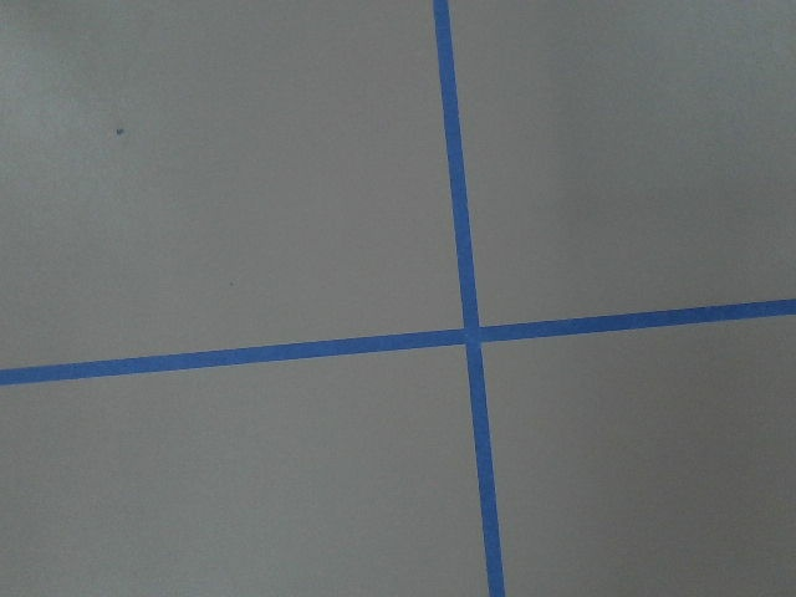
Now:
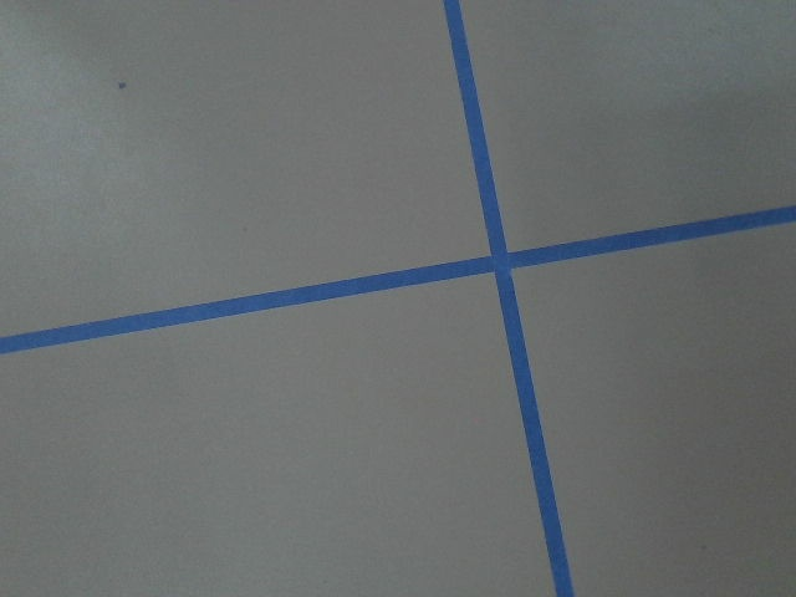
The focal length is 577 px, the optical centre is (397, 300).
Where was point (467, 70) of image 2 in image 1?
[456, 144]
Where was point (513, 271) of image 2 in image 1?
[483, 345]
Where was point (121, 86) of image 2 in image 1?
[119, 132]
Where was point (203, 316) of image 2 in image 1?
[187, 364]
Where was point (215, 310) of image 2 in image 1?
[199, 359]
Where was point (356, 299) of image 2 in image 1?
[333, 359]
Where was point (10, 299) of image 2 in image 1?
[5, 333]
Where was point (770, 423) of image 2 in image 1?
[707, 505]
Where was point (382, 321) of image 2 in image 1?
[356, 382]
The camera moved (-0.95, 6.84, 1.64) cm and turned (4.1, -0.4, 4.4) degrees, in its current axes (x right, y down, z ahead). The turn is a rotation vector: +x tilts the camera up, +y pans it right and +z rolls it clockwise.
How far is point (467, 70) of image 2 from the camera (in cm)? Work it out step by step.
Same point in image 1: (456, 144)
Lens distortion: small
Without the rotation = (456, 144) rotated by (-4.1, 0.4, -4.4) degrees = (449, 183)
Shift in y = 183 - 70 = 113 px
Pixels from centre = 183 - 300 = -117 px
Depth = (focal length × move down - pixels from centre × move ahead) / shift = (577 × 6.84 - (-117) × 1.64) / 113 = (3946.68 - (-191.88)) / 113 = 4138.56 / 113 = 36.6 cm
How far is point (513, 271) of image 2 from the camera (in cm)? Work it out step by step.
Same point in image 1: (483, 345)
Lens distortion: small
Without the rotation = (483, 345) rotated by (-4.1, 0.4, -4.4) degrees = (493, 380)
Shift in y = 380 - 271 = 109 px
Pixels from centre = 380 - 300 = 80 px
Depth = (focal length × move down - pixels from centre × move ahead) / shift = (577 × 6.84 - 80 × 1.64) / 109 = (3946.68 - 131.2) / 109 = 3815.48 / 109 = 35.0 cm
